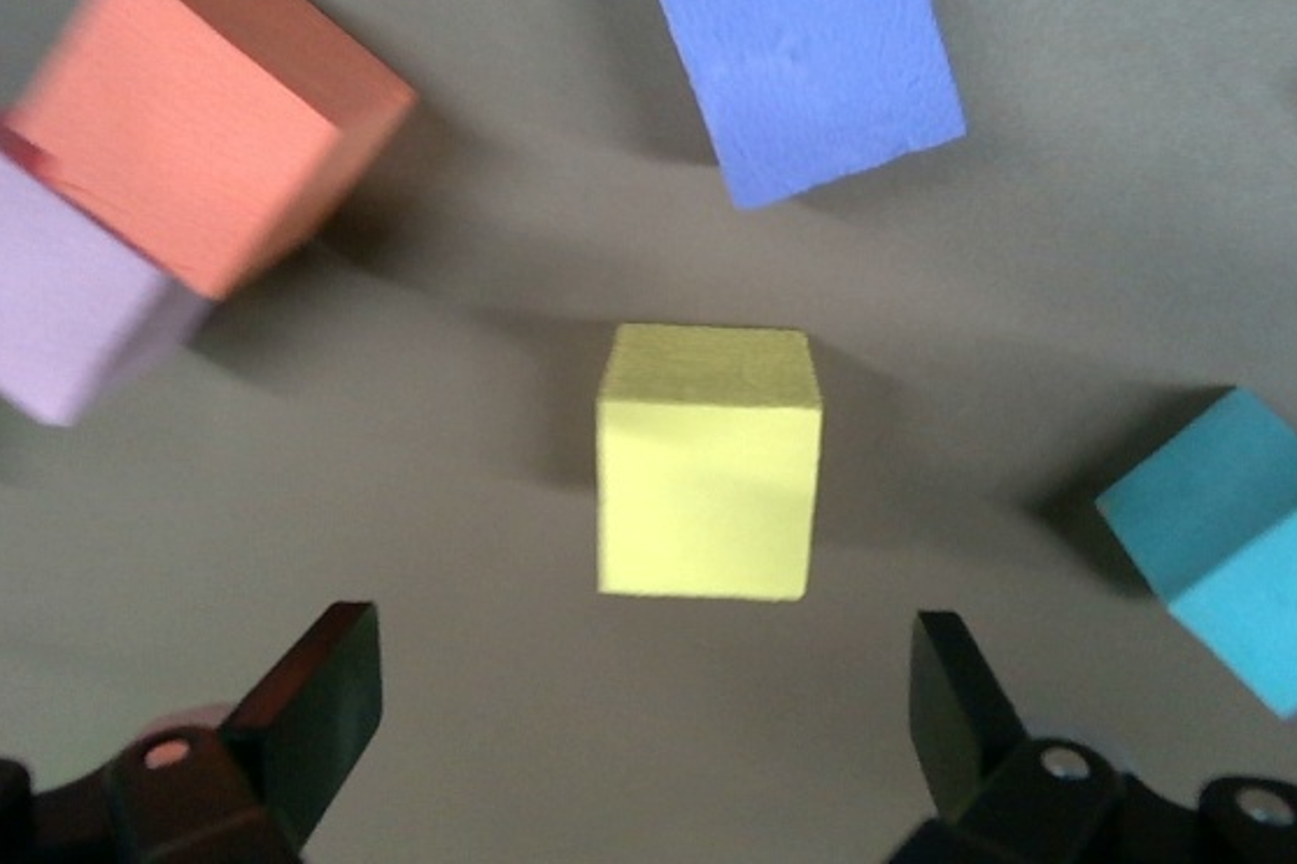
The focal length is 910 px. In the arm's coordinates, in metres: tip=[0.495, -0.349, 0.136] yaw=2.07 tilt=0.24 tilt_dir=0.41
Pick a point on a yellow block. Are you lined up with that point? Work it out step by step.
Yellow block: pixel (706, 459)
Spot straight below the gripper: (670, 450)
Offset right in the picture ~ 0.009 m
Offset up in the picture ~ -0.003 m
Picture right, in the arm's axes = (cos(yaw), sin(yaw)) = (cos(2.07), sin(2.07)) = (-0.479, 0.878)
Picture up, in the arm's axes = (-sin(yaw), cos(yaw)) = (-0.878, -0.479)
Move = offset right * picture right + offset up * picture up = 0.009 * (-0.479, 0.878) + (-0.003) * (-0.878, -0.479) = (-0.002, 0.009) m
Target = tip + move = (0.495, -0.349) + (-0.002, 0.009) = (0.493, -0.340) m
Length of the move = sqrt((-0.002)**2 + 0.009**2) = 0.009 m
Lined up (within 0.02 m)? 0.009 < 0.02, so yes
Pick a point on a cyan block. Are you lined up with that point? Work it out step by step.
Cyan block: pixel (1267, 550)
Spot straight below the gripper: (670, 450)
Offset right in the picture ~ 0.168 m
Offset up in the picture ~ -0.037 m
Picture right, in the arm's axes = (cos(yaw), sin(yaw)) = (cos(2.07), sin(2.07)) = (-0.479, 0.878)
Picture up, in the arm's axes = (-sin(yaw), cos(yaw)) = (-0.878, -0.479)
Move = offset right * picture right + offset up * picture up = 0.168 * (-0.479, 0.878) + (-0.037) * (-0.878, -0.479) = (-0.048, 0.165) m
Target = tip + move = (0.495, -0.349) + (-0.048, 0.165) = (0.447, -0.184) m
Length of the move = sqrt((-0.048)**2 + 0.165**2) = 0.172 m
Lined up (within 0.02 m)? 0.172 >= 0.02, so no
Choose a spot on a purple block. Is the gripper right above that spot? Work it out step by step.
Purple block: pixel (50, 278)
Spot straight below the gripper: (670, 450)
Offset right in the picture ~ -0.156 m
Offset up in the picture ~ 0.051 m
Picture right, in the arm's axes = (cos(yaw), sin(yaw)) = (cos(2.07), sin(2.07)) = (-0.479, 0.878)
Picture up, in the arm's axes = (-sin(yaw), cos(yaw)) = (-0.878, -0.479)
Move = offset right * picture right + offset up * picture up = -0.156 * (-0.479, 0.878) + 0.051 * (-0.878, -0.479) = (0.030, -0.161) m
Target = tip + move = (0.495, -0.349) + (0.030, -0.161) = (0.525, -0.510) m
Length of the move = sqrt(0.030**2 + (-0.161)**2) = 0.164 m
Lined up (within 0.02 m)? 0.164 >= 0.02, so no
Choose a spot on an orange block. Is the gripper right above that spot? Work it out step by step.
Orange block: pixel (208, 122)
Spot straight below the gripper: (670, 450)
Offset right in the picture ~ -0.108 m
Offset up in the picture ~ 0.088 m
Picture right, in the arm's axes = (cos(yaw), sin(yaw)) = (cos(2.07), sin(2.07)) = (-0.479, 0.878)
Picture up, in the arm's axes = (-sin(yaw), cos(yaw)) = (-0.878, -0.479)
Move = offset right * picture right + offset up * picture up = -0.108 * (-0.479, 0.878) + 0.088 * (-0.878, -0.479) = (-0.026, -0.137) m
Target = tip + move = (0.495, -0.349) + (-0.026, -0.137) = (0.469, -0.486) m
Length of the move = sqrt((-0.026)**2 + (-0.137)**2) = 0.139 m
Lined up (within 0.02 m)? 0.139 >= 0.02, so no
